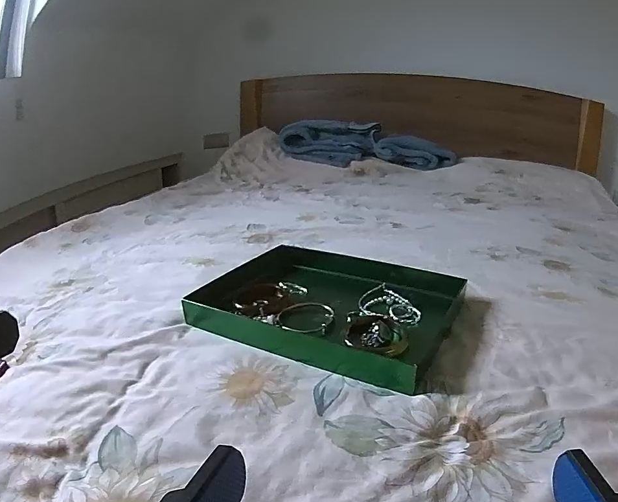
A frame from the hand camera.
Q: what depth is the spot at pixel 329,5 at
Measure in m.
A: 1.87
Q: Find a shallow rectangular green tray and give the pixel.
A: 286,342
